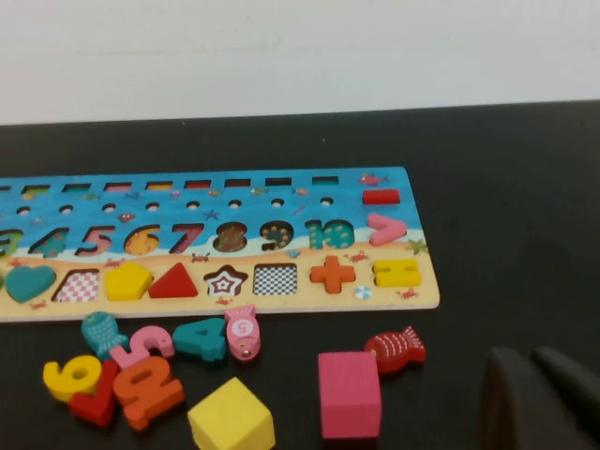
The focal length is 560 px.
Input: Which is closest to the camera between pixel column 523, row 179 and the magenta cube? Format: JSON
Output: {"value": "magenta cube"}
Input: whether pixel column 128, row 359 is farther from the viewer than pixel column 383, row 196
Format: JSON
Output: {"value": false}
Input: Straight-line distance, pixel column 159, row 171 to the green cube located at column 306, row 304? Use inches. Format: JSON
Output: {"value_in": null}
